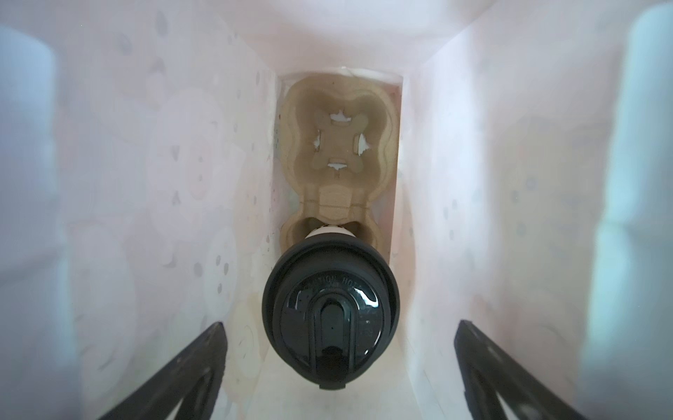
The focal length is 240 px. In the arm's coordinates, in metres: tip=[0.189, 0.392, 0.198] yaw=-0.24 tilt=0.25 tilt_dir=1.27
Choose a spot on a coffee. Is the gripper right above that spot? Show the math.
Coffee: at (330, 319)
Where the gripper would land: (336, 276)
Error right in the picture ≈ -0.004 m
Error up in the picture ≈ -0.024 m
Picture right, in the arm's axes = (cos(yaw), sin(yaw)) = (cos(-0.24), sin(-0.24)) = (0.971, -0.238)
Picture up, in the arm's axes = (-sin(yaw), cos(yaw)) = (0.238, 0.971)
Move = error right · picture right + error up · picture up = -0.004 · (0.971, -0.238) + (-0.024) · (0.238, 0.971) = (-0.010, -0.022) m
Target = tip + move = (0.189, 0.392) + (-0.010, -0.022) = (0.179, 0.370) m
Length of the move = √((-0.010)² + (-0.022)²) = 0.024 m
Lined up (within 0.02 m)? 0.024 ≥ 0.02, so no
